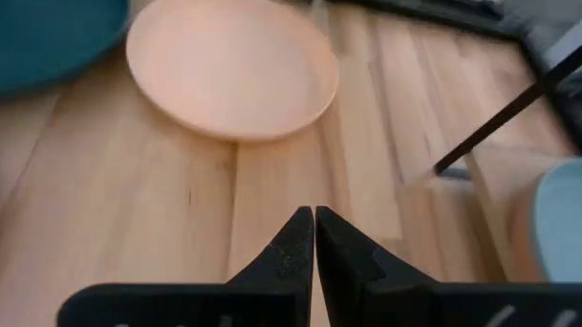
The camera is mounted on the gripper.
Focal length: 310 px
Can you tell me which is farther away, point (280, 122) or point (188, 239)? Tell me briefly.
Point (280, 122) is the more distant one.
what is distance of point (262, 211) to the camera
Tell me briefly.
22.6 cm.
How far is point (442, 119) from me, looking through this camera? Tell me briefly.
32.9 cm or so.
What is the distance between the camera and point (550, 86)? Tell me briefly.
I'd say 20.4 cm.
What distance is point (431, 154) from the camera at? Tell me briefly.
Point (431, 154) sits about 29.9 cm away.
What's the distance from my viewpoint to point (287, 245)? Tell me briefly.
The depth is 7.4 cm.
